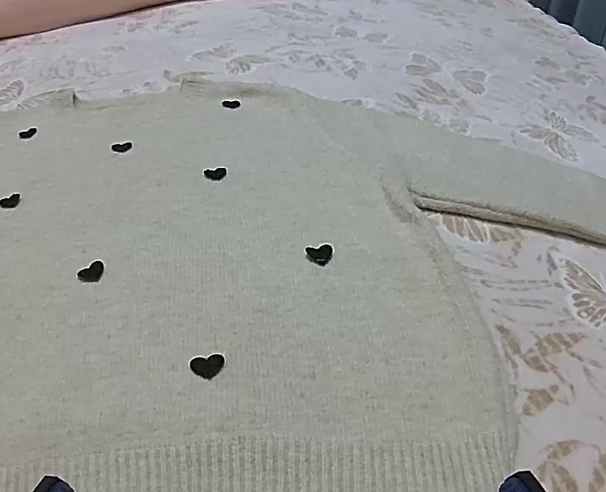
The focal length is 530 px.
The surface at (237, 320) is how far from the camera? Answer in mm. Roughly 337 millimetres
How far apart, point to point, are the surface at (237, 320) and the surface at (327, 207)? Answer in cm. Roughly 14.5 centimetres
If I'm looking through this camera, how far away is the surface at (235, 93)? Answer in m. Roughly 0.606 metres
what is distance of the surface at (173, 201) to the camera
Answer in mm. Roughly 435 millimetres
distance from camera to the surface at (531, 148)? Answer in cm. Roughly 60.4 centimetres
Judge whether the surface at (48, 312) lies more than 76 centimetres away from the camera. No
